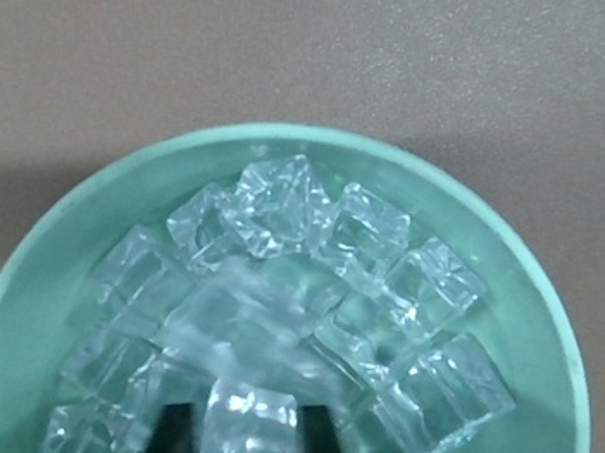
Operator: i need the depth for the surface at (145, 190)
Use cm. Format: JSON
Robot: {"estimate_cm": 15.4}
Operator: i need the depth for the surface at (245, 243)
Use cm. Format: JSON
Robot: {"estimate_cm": 16.8}
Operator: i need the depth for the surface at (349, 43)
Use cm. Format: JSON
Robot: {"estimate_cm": 18.5}
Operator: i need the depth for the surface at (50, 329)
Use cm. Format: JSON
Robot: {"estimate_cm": 16.3}
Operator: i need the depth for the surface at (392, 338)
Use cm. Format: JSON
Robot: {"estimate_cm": 17.2}
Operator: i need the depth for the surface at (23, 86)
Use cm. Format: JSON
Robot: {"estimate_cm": 18.9}
